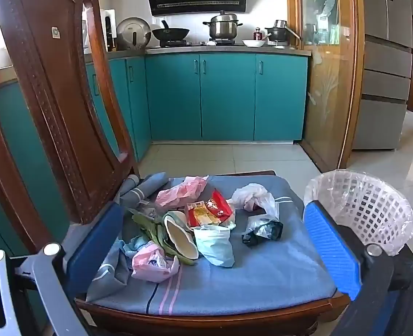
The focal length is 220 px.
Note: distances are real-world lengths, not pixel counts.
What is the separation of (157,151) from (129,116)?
0.47m

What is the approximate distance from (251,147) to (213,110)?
43.0cm

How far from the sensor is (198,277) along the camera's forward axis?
341 mm

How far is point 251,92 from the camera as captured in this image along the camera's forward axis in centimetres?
159.2

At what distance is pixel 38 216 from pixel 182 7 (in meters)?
2.08

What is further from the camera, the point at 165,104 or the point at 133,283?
the point at 165,104

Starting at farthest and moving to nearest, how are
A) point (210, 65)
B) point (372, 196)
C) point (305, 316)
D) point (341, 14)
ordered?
point (210, 65) > point (341, 14) > point (372, 196) > point (305, 316)

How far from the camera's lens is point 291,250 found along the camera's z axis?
37.1 centimetres

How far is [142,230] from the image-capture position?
1.256 feet

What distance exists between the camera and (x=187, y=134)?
1.79 meters

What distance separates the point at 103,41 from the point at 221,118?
133.3cm

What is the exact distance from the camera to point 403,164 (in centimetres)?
138.6

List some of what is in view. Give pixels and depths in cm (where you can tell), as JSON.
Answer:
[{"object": "pink wrapper", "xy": [152, 263], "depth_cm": 31.0}, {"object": "red snack wrapper", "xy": [209, 210], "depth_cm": 41.4}, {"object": "pink bag", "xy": [182, 194], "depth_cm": 47.1}, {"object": "white mesh basket", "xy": [363, 201]}, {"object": "grey fridge", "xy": [385, 52], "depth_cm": 116.2}, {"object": "blue cloth", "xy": [239, 281], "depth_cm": 32.7}]

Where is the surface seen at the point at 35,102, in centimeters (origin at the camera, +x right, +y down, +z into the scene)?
(-25.0, -8.5, 24.4)

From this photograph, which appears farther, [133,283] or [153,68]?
[153,68]

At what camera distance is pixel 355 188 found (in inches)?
19.62

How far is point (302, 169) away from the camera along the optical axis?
146.6cm

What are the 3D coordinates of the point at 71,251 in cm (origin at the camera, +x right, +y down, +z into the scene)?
(-5.3, 3.5, 7.3)
